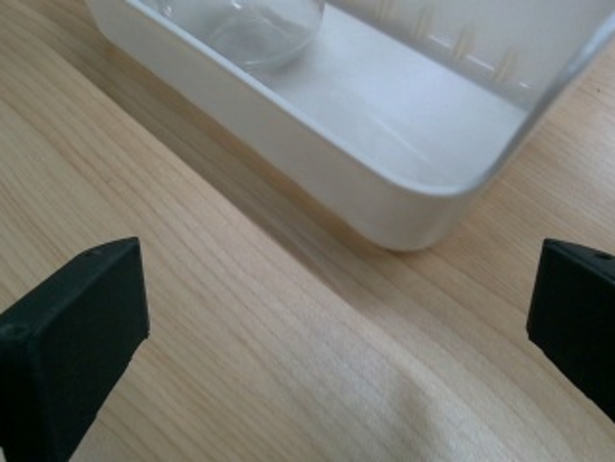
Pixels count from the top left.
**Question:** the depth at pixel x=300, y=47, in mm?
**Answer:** about 224 millimetres

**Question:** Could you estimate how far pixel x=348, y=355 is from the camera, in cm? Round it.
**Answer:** about 14 centimetres

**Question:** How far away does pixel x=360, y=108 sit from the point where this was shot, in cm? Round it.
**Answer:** about 21 centimetres

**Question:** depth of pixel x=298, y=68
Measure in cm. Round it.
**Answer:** about 22 centimetres

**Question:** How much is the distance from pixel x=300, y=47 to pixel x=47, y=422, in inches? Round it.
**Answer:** about 8 inches

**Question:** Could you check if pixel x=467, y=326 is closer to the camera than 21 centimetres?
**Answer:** yep

